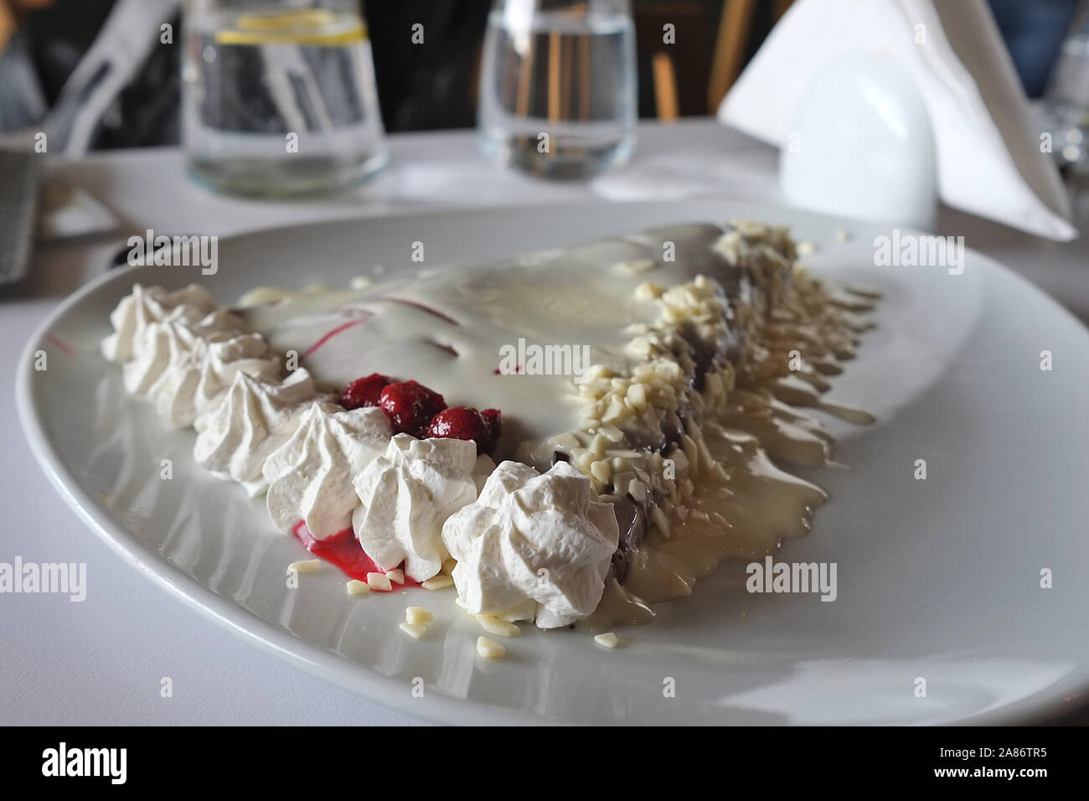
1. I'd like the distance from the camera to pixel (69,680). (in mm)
~358 mm
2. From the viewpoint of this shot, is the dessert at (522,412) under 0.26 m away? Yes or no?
no
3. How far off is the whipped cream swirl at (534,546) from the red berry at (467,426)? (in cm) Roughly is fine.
~5 cm
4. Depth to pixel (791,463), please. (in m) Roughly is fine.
~0.43 m
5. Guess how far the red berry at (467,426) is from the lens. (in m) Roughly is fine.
~0.39 m
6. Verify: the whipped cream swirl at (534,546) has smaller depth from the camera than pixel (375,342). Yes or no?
yes
